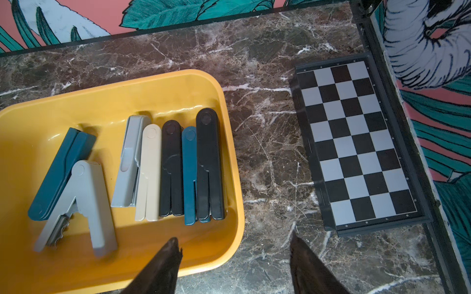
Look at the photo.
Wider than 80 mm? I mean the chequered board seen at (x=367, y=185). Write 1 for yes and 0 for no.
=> 1
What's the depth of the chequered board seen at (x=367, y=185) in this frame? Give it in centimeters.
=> It's about 23.3 cm away.
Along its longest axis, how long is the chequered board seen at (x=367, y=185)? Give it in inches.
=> Approximately 8.8 in.
